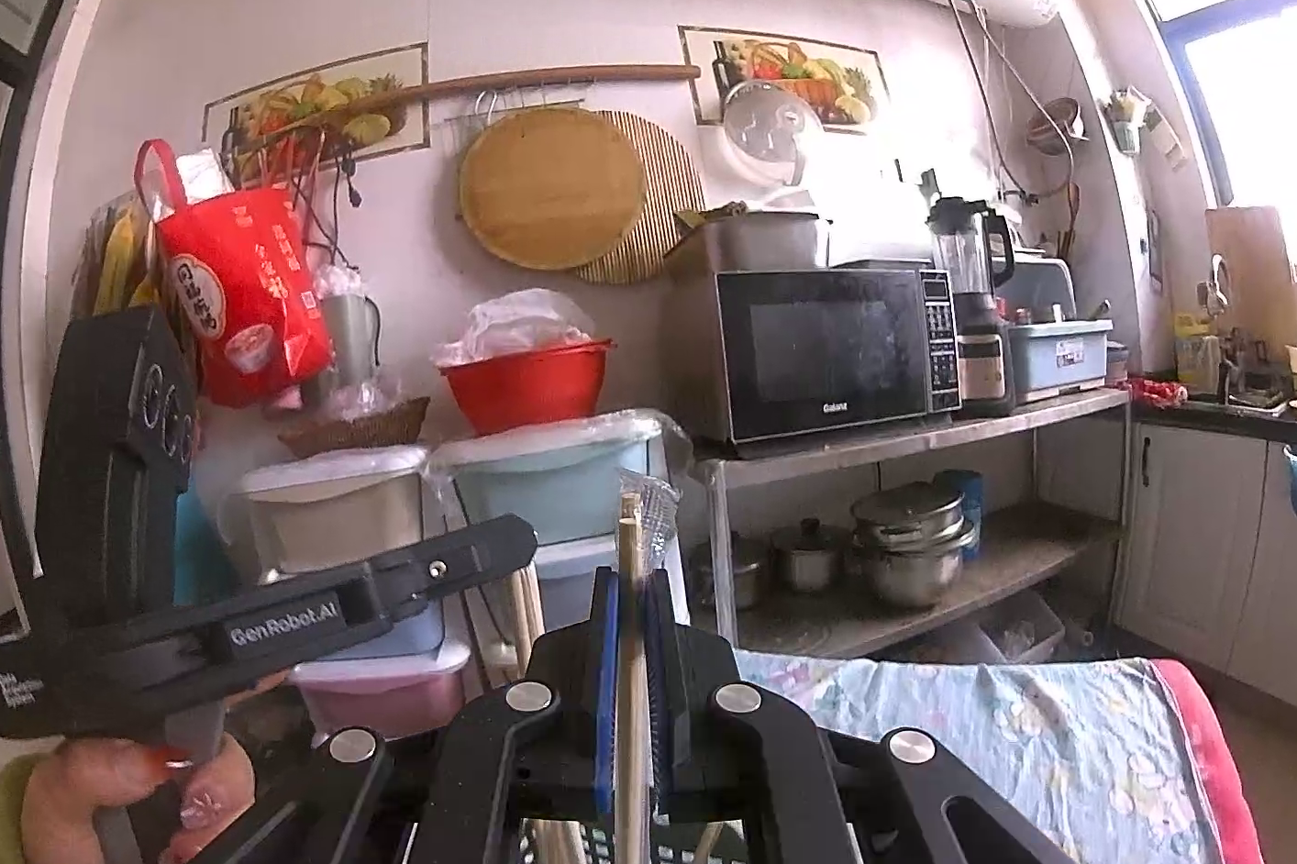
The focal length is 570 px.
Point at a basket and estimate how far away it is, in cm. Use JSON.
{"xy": [550, 385], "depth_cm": 80.8}
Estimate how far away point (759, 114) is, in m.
1.093
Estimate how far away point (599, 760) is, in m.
0.071
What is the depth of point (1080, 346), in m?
0.988
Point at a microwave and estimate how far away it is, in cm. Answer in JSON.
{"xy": [764, 356], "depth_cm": 81.2}
